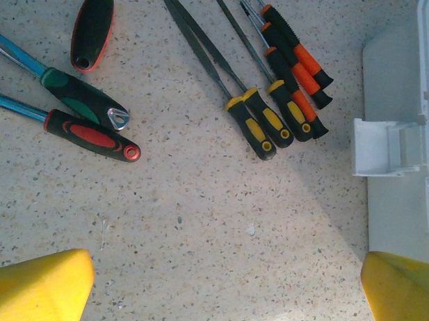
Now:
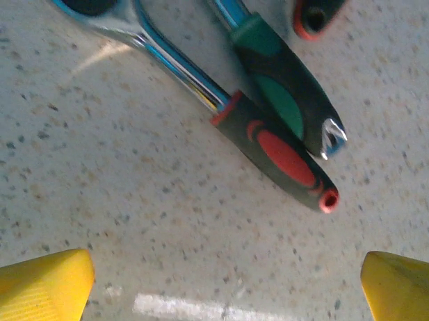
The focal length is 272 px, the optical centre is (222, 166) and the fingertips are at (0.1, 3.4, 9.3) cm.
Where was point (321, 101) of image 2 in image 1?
[101, 100]
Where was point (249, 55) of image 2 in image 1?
[53, 89]
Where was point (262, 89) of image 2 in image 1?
[68, 104]
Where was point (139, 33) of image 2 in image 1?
out of view
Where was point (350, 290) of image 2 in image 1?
[185, 208]
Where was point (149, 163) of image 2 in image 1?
[20, 166]
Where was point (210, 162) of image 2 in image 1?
[59, 155]
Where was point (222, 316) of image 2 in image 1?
[100, 248]
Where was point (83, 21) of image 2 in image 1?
out of view
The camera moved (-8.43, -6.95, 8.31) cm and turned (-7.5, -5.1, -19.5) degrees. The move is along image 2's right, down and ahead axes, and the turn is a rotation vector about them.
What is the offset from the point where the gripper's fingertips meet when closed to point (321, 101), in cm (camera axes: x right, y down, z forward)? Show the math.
Match in image 1: (101, 100)
Lens distortion: small
With the camera's turn undone = (101, 100) rotated by (7.5, 5.1, 19.5) degrees = (158, 30)
Disparity in x = 158 − 321 = -163 px
Pixels from centre = 158 − 222 = -64 px
Depth = (focal length × move right − pixels from centre × move ahead) / disparity = (272 × (-8.43) − (-64) × 8.31) / (-163) = (-2292.96 − (-531.84)) / (-163) = -1761.12 / (-163) = 10.8 cm
Right of the camera = (x − centre x) × depth / focal length = (321 − 222) × 10.8 / 272 = 3.9 cm
Down from the camera = (y − centre y) × depth / focal length = (101 − 166) × 10.8 / 272 = -2.6 cm
From the fingertips = (right, down, depth) − fingertips = (3.9, -2.6, 10.8) − (0.1, 3.4, 9.3) = (3.8, -6.0, 1.5) cm
If I closed now, would that point be between the fingertips? no
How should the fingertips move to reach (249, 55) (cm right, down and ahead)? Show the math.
Match in image 1: (53, 89)
Lens distortion: small
With the camera's turn undone = (53, 89) rotated by (7.5, 5.1, 19.5) degrees = (117, 4)
Disparity in x = 117 − 249 = -132 px
Pixels from centre = 117 − 222 = -105 px
Depth = (focal length × move right − pixels from centre × move ahead) / disparity = (272 × (-8.43) − (-105) × 8.31) / (-132) = (-2292.96 − (-872.55)) / (-132) = -1420.41 / (-132) = 10.8 cm
Right of the camera = (x − centre x) × depth / focal length = (249 − 222) × 10.8 / 272 = 1.1 cm
Down from the camera = (y − centre y) × depth / focal length = (55 − 166) × 10.8 / 272 = -4.4 cm
From the fingertips = (right, down, depth) − fingertips = (1.1, -4.4, 10.8) − (0.1, 3.4, 9.3) = (1.0, -7.8, 1.5) cm
If I closed now, would that point be between the fingertips? no
